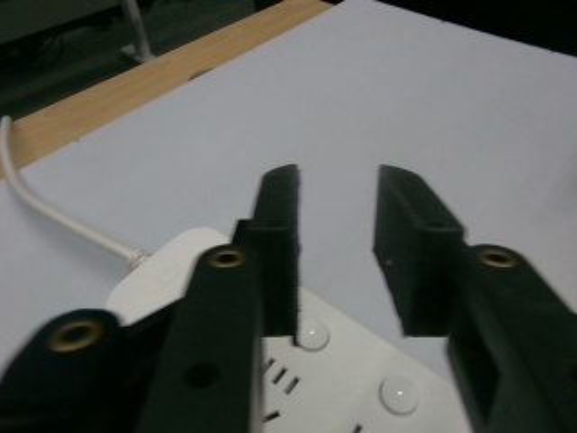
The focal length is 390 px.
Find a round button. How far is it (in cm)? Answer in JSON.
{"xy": [399, 394], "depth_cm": 15.2}
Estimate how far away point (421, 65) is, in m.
0.411
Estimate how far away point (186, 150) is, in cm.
30.2
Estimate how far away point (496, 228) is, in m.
0.253
